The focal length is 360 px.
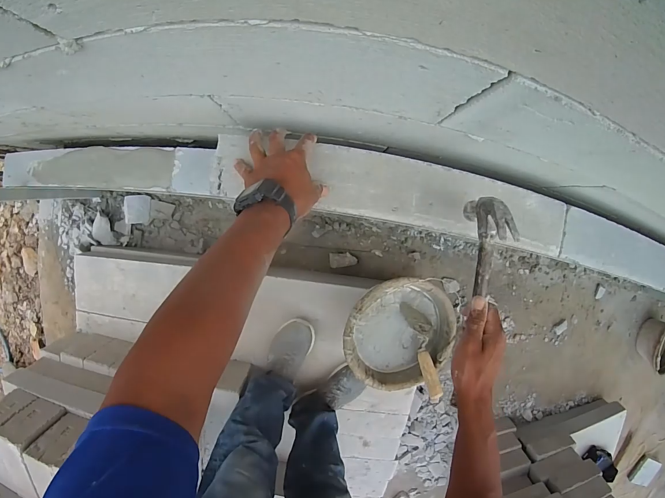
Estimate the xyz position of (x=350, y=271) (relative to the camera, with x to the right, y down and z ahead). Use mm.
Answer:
(61, 77, 1205)

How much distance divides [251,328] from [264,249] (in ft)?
2.457

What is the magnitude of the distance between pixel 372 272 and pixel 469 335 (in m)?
0.810

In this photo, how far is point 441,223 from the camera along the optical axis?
0.525 metres

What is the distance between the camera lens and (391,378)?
85.0 centimetres

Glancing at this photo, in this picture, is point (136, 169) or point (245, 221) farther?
point (136, 169)

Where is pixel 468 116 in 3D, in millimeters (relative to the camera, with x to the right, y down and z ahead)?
(153, -150, 359)

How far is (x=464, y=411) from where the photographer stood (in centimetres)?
37.9

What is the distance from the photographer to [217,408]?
2.786 ft

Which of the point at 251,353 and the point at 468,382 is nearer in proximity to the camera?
the point at 468,382

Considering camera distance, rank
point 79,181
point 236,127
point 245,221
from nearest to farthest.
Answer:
point 245,221 < point 236,127 < point 79,181

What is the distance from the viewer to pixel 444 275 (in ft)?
3.883

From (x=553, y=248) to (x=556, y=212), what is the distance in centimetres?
6.3

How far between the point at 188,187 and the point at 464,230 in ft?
1.803

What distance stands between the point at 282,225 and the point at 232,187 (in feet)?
0.602

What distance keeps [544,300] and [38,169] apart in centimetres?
172.3

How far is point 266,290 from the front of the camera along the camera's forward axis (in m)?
1.049

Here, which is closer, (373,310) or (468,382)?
(468,382)

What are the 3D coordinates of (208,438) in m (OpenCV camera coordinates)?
(-0.333, 0.517, 0.827)

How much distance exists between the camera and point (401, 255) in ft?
3.910

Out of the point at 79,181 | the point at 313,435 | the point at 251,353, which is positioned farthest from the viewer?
the point at 251,353

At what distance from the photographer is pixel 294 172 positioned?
420mm

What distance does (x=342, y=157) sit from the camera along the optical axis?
51.6 cm
